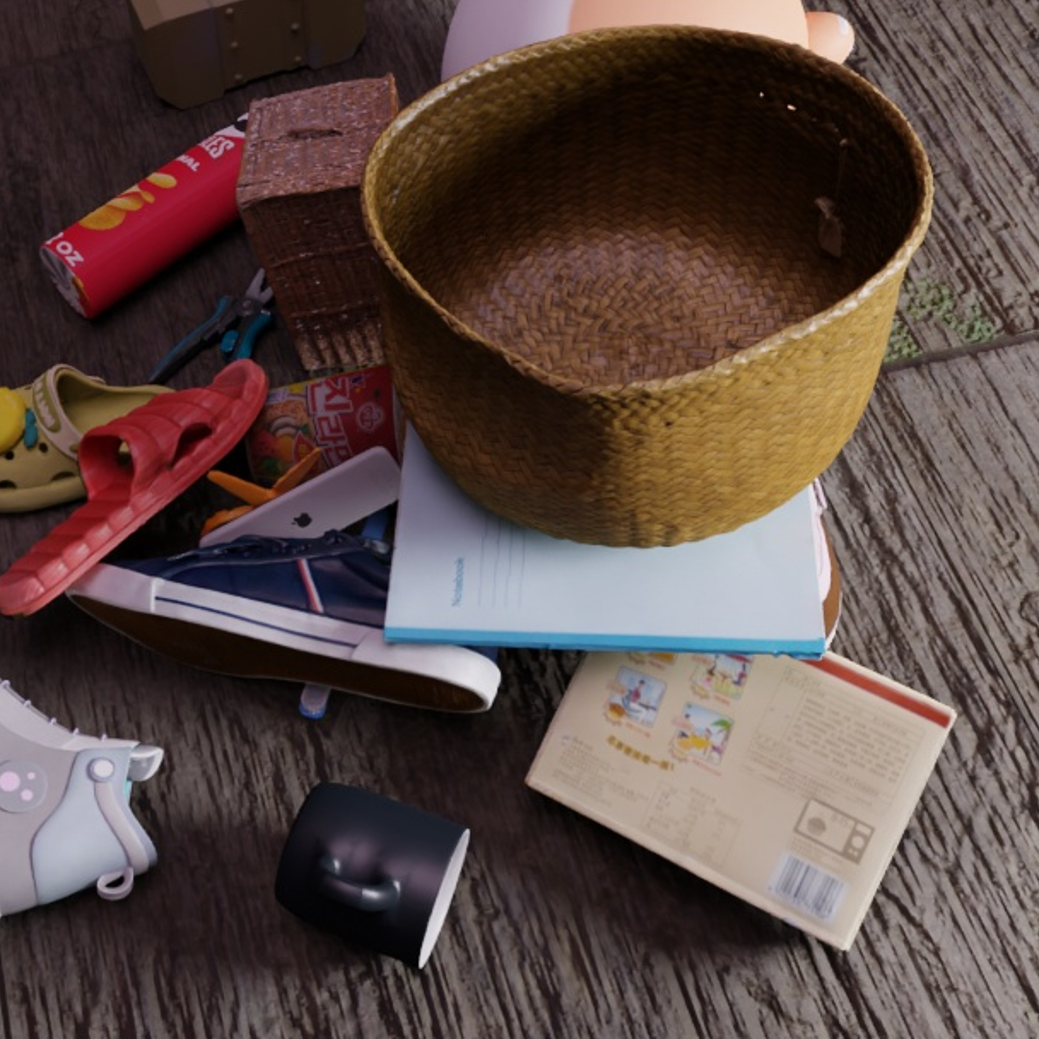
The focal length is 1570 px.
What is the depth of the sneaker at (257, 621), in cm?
101.7
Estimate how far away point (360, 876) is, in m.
0.870
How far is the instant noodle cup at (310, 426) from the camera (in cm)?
109.7
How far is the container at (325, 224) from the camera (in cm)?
112.7
